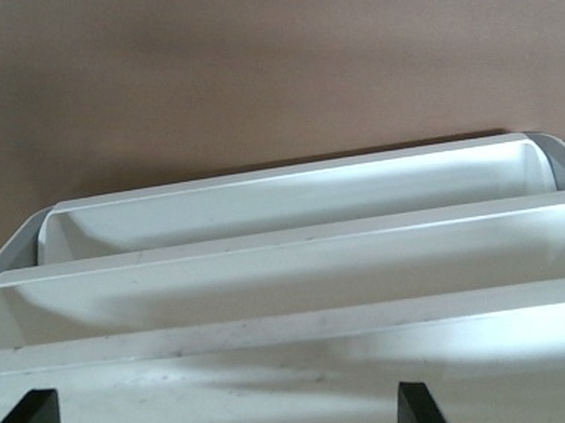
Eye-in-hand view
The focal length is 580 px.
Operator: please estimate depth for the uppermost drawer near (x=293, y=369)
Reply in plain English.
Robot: The camera is separated from the uppermost drawer near (x=293, y=369) by 17.3 cm.
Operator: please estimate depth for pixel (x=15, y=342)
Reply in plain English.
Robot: The camera is separated from pixel (x=15, y=342) by 24.6 cm.
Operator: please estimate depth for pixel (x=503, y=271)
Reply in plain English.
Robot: The camera is separated from pixel (x=503, y=271) by 23.7 cm.
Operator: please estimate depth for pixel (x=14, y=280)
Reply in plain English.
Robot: The camera is separated from pixel (x=14, y=280) by 24.9 cm.
